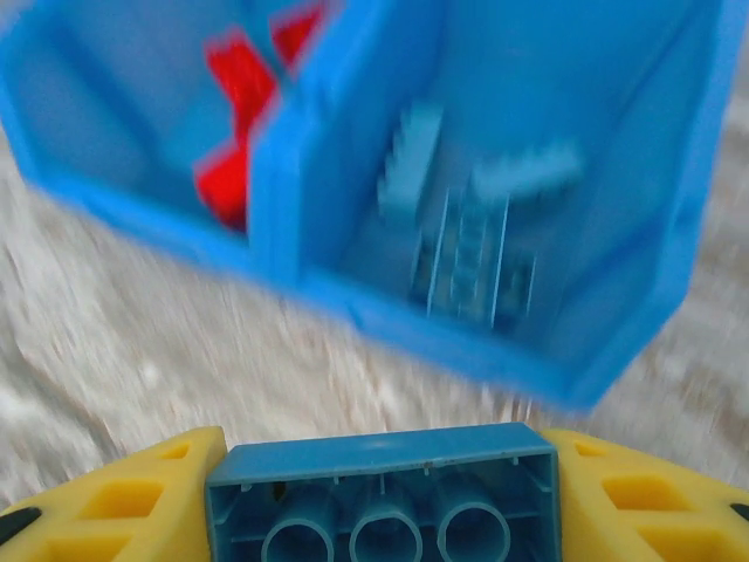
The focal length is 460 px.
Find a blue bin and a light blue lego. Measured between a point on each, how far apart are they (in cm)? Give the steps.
Blue bin: pixel (351, 299), depth ~ 21.1 cm
Light blue lego: pixel (380, 463), depth ~ 7.7 cm
Offset across the image ~ 2.6 cm
Depth offset = 21.1 - 7.7 = 13.4 cm
Total distance = sqrt(offset across the image**2 + depth offset**2) = sqrt(2.6**2 + 13.4**2) = 13.6 cm
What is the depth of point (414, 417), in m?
0.25
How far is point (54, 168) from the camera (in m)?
0.23
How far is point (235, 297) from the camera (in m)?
0.28
